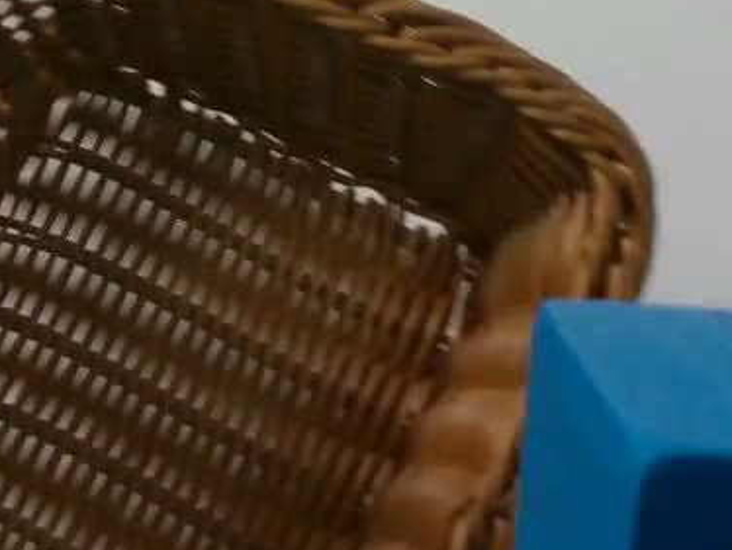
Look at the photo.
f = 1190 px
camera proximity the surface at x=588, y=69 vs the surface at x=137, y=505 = The surface at x=137, y=505
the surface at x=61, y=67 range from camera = 0.404 m
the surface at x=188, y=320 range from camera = 0.396 m
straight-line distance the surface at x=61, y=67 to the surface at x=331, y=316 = 0.124 m
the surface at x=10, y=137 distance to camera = 0.403 m
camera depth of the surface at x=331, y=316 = 0.392 m
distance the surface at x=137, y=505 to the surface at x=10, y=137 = 0.132 m
